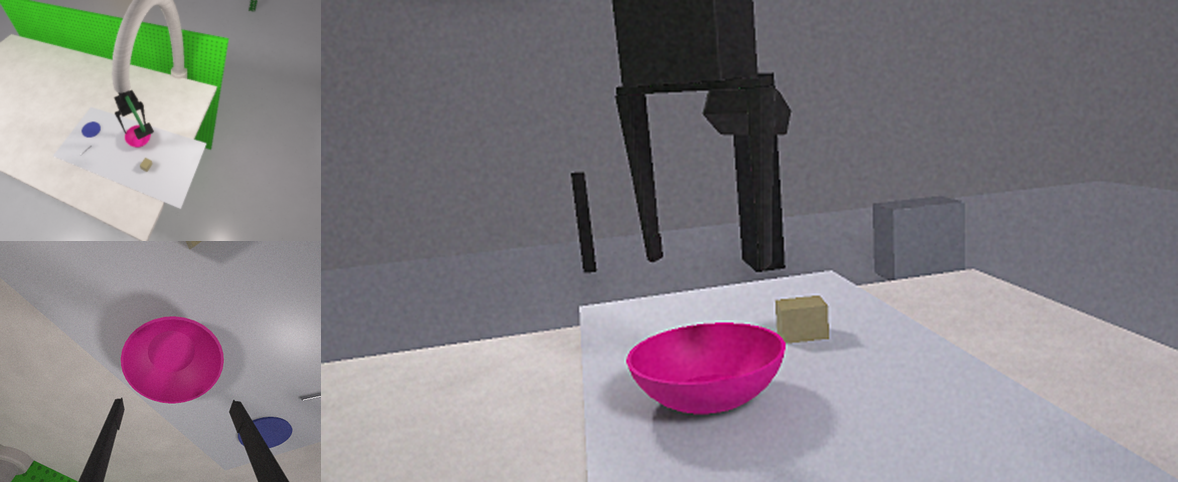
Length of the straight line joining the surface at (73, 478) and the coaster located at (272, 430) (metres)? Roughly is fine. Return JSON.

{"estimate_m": 0.50}

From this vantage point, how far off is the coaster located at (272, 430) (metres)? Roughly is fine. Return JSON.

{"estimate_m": 0.29}

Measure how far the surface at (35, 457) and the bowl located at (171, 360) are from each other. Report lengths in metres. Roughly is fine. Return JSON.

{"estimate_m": 0.43}

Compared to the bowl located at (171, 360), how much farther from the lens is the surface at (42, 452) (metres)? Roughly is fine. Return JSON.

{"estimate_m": 0.16}

